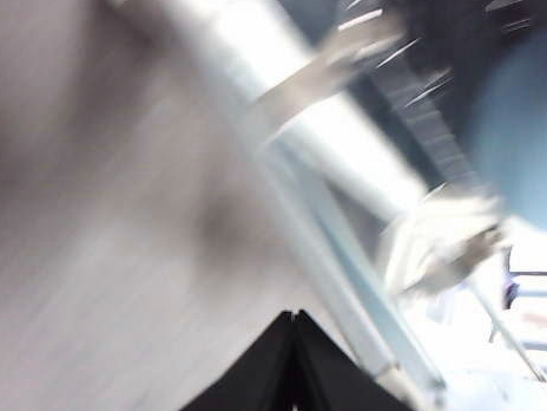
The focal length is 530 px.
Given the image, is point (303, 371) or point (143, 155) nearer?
point (303, 371)

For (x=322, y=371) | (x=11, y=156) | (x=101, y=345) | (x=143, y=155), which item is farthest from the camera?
(x=143, y=155)

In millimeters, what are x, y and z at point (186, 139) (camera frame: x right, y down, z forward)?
(-43, -32, 266)

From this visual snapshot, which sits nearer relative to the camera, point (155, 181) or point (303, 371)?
point (303, 371)

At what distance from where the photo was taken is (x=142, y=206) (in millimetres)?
238

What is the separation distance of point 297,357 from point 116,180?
0.144 metres

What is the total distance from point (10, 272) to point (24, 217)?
0.063 ft

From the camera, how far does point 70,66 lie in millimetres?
212

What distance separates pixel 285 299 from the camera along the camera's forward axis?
336 millimetres

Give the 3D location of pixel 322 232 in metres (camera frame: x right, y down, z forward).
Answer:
(0.021, 0.012, 0.232)

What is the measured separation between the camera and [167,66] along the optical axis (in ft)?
0.844

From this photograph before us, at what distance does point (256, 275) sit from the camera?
1.018 feet

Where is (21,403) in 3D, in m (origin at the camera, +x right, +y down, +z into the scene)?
(-0.086, 0.068, 0.186)

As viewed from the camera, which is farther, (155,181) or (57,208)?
(155,181)

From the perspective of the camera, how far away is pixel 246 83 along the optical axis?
22.0 cm

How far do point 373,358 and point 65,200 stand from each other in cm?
13.9

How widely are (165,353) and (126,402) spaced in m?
0.028

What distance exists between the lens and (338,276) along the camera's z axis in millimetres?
223

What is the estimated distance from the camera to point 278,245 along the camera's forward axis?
333mm

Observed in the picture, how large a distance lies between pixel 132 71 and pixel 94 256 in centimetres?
8.3

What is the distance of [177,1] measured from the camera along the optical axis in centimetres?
19.0

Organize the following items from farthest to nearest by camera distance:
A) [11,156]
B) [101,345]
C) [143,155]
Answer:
[143,155], [101,345], [11,156]
